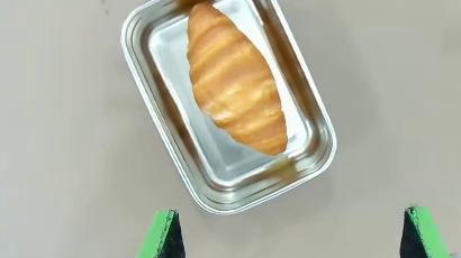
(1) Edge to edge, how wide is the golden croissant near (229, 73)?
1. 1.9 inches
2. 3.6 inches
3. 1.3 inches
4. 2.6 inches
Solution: 4. 2.6 inches
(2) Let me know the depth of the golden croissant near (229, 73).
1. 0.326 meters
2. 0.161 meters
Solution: 1. 0.326 meters
